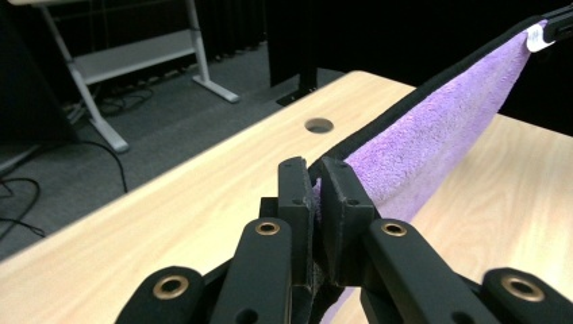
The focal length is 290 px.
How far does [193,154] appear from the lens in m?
1.643

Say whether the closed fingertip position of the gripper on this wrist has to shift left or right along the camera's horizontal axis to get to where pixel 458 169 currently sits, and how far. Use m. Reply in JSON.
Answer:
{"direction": "right", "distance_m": 0.234}

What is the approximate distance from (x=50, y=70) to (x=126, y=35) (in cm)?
53.3

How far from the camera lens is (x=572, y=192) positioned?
0.378 meters

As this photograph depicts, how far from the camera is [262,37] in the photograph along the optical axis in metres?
2.990

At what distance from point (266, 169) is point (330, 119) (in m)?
0.167

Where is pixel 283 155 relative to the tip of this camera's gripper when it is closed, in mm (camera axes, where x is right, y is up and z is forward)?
(-15, 17, 332)

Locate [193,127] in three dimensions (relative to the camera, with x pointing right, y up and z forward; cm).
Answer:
(-58.4, 21.9, 184.7)

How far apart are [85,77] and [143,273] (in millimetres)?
1855

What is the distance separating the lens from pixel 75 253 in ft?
1.062

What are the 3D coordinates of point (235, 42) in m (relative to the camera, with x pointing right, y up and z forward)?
(-0.482, 1.137, 2.774)

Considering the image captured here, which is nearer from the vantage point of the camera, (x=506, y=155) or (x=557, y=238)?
(x=557, y=238)

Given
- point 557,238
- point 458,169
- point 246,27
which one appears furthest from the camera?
point 246,27

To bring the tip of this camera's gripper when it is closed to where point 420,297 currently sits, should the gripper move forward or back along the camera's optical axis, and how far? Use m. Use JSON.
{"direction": "back", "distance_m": 0.064}

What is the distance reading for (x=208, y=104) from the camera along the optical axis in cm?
207.0

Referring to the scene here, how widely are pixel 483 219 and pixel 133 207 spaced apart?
432mm

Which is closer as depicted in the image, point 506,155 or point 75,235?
point 75,235

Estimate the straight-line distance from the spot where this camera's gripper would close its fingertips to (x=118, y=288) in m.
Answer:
0.279

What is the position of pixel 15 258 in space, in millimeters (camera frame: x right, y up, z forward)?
(-298, -106, 320)

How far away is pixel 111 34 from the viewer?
1.982 meters

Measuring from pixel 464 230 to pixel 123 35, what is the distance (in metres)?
2.379

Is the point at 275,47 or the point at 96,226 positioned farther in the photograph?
the point at 275,47

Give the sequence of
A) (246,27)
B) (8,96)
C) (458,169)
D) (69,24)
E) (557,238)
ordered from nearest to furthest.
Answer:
(557,238) < (458,169) < (8,96) < (69,24) < (246,27)

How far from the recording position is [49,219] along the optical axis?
1306 mm

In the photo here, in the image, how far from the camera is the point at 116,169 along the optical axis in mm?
1557

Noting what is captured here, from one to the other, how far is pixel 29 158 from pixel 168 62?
1201 millimetres

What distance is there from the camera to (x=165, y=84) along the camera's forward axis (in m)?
2.332
